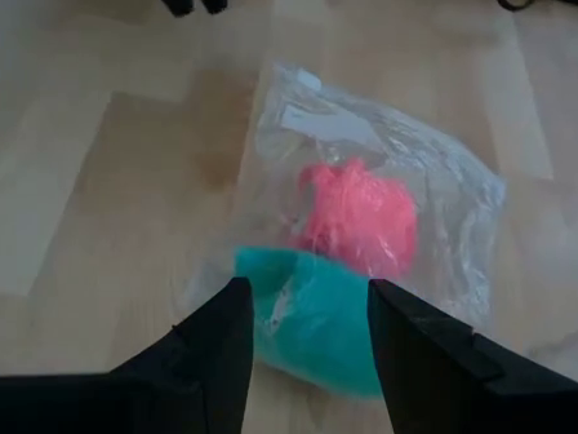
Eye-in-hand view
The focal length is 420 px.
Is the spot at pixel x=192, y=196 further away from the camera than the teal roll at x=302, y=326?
yep
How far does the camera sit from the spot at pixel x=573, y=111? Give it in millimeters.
344
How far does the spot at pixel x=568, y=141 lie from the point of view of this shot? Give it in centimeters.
32.5
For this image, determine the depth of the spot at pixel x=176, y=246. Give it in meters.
0.217
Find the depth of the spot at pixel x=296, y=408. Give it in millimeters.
192
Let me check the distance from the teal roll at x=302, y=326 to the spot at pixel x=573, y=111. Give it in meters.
0.316
